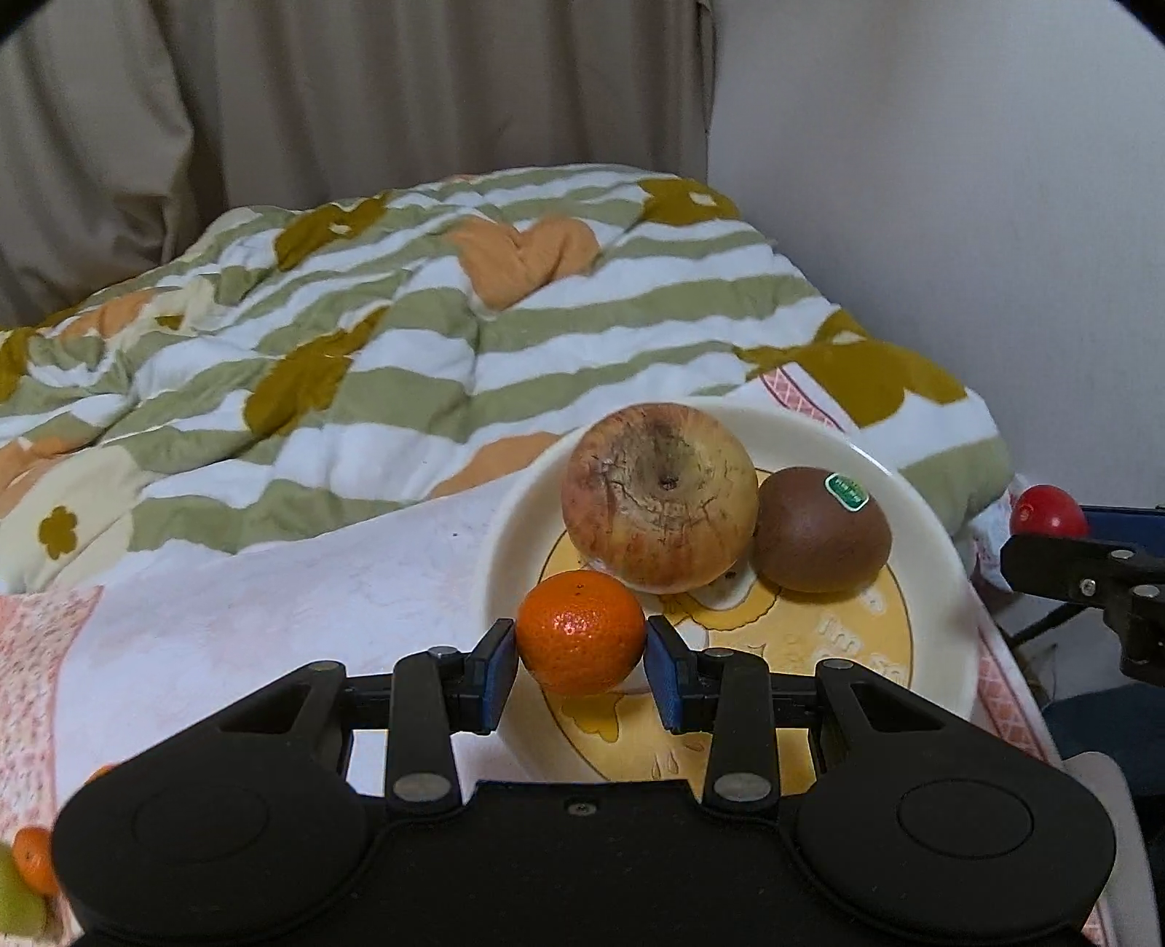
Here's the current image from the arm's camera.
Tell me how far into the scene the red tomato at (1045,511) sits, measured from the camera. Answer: 12.6 cm
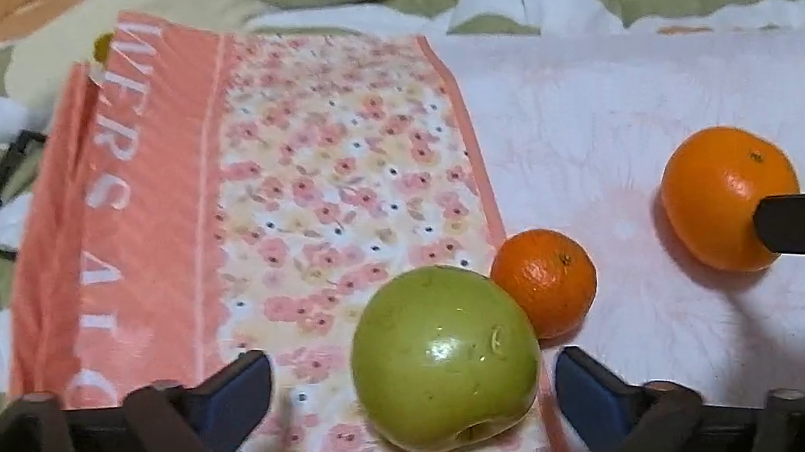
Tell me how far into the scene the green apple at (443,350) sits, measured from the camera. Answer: 14.9 cm
